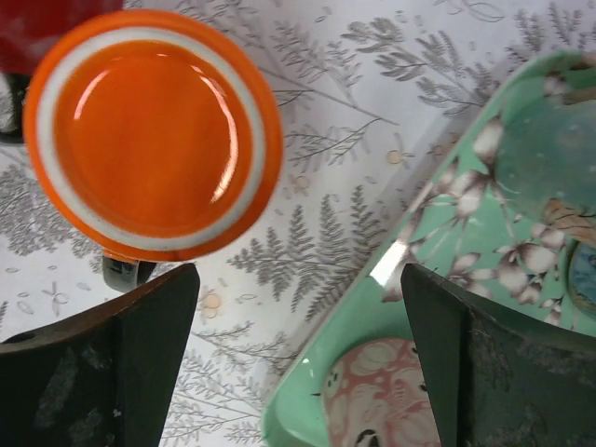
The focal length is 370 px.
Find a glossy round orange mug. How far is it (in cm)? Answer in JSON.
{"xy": [154, 137], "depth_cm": 11.7}
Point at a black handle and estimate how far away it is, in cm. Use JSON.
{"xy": [17, 81], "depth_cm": 16.8}
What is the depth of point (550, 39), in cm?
20.7
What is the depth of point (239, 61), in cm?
11.3
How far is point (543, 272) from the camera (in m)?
0.243
